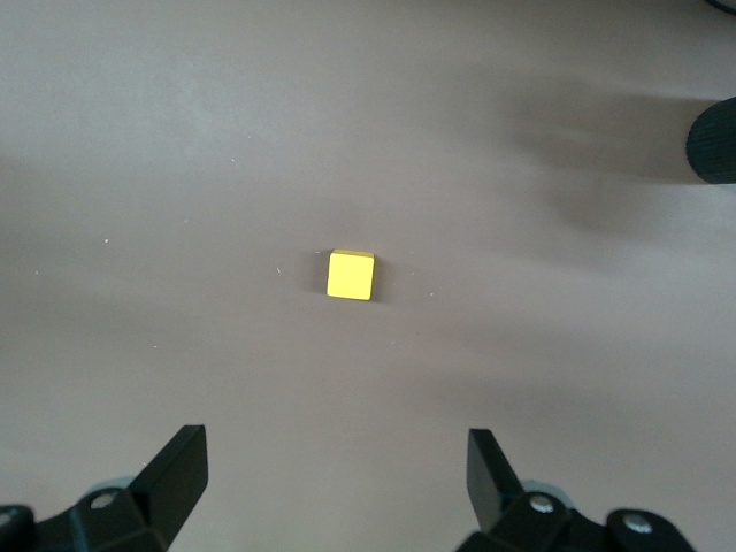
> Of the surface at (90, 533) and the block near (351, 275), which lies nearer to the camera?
the surface at (90, 533)
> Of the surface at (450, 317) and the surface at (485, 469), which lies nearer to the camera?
the surface at (485, 469)
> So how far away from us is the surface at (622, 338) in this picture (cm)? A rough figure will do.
~57cm
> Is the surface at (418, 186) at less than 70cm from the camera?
yes
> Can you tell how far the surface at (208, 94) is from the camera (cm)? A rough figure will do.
~52cm
